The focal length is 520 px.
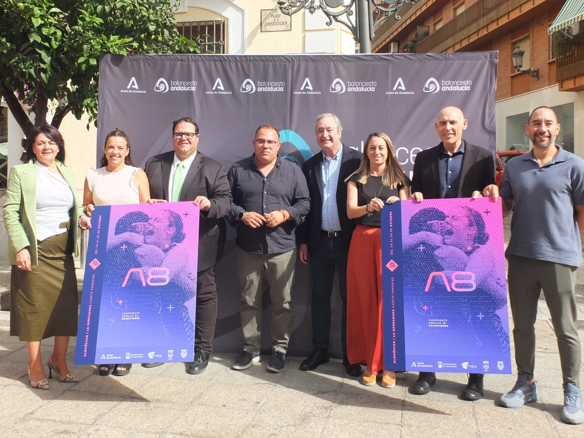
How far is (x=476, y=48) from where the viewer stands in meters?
24.5

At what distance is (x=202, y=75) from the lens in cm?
465

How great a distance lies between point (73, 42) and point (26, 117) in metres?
1.34

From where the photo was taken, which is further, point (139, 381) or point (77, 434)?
point (139, 381)

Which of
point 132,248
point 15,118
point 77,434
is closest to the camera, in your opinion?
point 77,434

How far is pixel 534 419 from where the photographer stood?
3.30 meters

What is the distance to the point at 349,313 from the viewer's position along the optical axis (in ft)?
13.2

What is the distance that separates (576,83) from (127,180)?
1762 cm

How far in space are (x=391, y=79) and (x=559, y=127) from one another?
4.97 feet

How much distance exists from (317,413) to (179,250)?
1423 mm

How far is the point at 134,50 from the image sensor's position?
516 centimetres

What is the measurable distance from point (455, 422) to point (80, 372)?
2.79 metres

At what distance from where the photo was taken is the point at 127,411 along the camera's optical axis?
3.37 meters

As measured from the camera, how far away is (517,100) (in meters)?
21.7

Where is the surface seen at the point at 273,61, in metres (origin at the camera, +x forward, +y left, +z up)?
(4.59, 0.16, 1.38)

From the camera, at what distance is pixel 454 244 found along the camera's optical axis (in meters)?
3.44

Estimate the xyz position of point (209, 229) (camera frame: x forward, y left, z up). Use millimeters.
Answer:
(4137, 655, -82)

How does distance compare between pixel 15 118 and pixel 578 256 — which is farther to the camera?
pixel 15 118

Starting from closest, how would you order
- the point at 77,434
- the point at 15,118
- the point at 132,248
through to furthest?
1. the point at 77,434
2. the point at 132,248
3. the point at 15,118

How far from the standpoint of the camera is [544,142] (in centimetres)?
335

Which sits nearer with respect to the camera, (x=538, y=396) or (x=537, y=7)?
(x=538, y=396)

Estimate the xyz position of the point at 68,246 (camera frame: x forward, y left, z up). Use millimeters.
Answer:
(3891, 1667, -201)

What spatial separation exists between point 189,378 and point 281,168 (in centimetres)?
176
